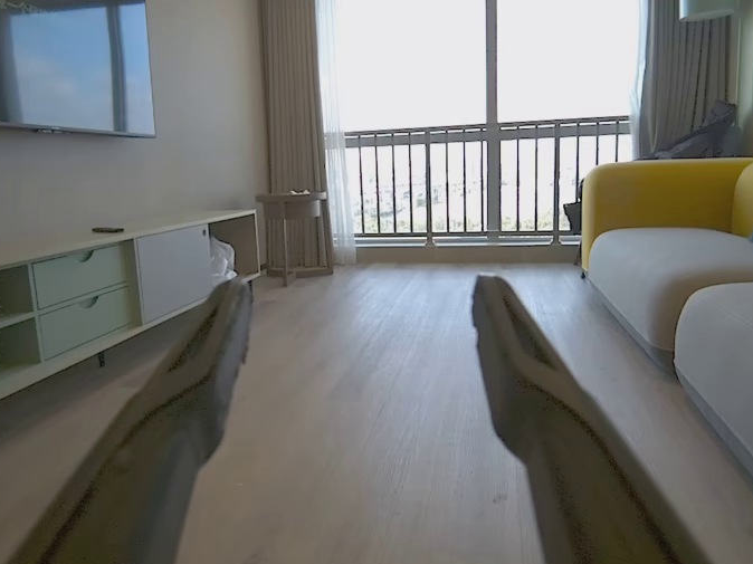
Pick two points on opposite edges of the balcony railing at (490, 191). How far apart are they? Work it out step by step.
Actual size ≈ 73.0 cm
Edges: (487, 125), (493, 238)
Size in pixels = sqrt((493 - 487)^2 + (238 - 125)^2) = 113 px
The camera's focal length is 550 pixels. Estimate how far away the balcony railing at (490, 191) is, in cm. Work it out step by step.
Distance = focal length * actual size / size in pixels = 550 * 73.0 / 113 = 355.3 cm
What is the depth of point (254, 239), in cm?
278.2
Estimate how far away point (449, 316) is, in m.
2.442
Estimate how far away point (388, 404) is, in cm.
159.7
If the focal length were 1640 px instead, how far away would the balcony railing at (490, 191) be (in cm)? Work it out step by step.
Distance = focal length * actual size / size in pixels = 1640 * 73.0 / 113 = 1059.5 cm
